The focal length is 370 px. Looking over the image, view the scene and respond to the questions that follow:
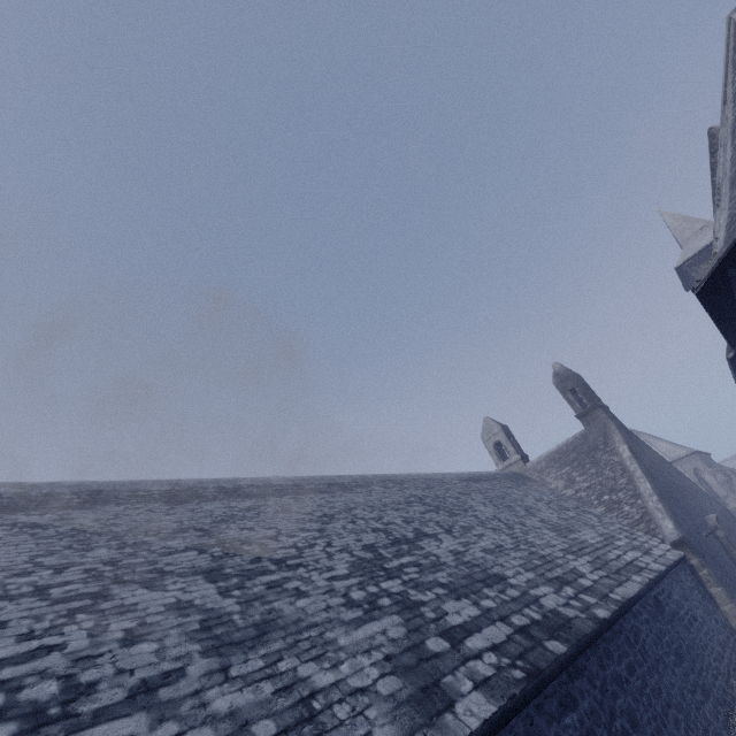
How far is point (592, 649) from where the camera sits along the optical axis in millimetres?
6281

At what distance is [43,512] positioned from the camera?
754cm

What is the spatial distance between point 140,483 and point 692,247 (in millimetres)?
30861

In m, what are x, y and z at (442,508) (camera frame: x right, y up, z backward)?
(2.46, -4.67, -12.19)

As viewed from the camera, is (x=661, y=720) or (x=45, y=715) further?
(x=661, y=720)

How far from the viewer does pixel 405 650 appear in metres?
4.94

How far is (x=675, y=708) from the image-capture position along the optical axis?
6.60 metres

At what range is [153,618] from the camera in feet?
15.9

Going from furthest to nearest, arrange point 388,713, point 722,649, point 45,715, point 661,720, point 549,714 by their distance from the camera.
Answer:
point 722,649 > point 661,720 > point 549,714 > point 388,713 > point 45,715

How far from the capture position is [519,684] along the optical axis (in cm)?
465

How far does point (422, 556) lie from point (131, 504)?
6.95 m

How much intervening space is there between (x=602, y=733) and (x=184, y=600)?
6212 mm

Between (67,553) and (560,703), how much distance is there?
7.86m

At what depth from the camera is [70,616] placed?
4609 mm

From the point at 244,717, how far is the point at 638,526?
1564 centimetres

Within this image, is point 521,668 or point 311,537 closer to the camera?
point 521,668

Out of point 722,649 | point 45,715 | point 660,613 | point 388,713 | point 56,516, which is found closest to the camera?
point 45,715

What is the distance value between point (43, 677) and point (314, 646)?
282cm

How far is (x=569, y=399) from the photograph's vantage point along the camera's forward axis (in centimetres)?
2084

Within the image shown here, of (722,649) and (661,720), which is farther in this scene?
(722,649)

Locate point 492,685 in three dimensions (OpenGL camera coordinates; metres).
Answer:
(1.55, -3.94, -4.56)

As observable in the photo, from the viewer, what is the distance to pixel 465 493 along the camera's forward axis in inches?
586

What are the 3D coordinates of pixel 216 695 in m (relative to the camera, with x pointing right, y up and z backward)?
(-1.57, -3.39, -3.81)
